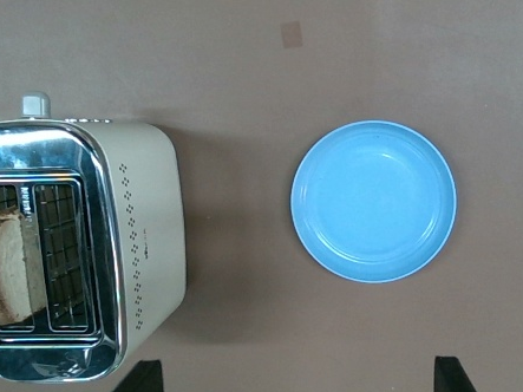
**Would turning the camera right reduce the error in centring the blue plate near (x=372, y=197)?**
yes

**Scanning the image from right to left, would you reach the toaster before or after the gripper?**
after

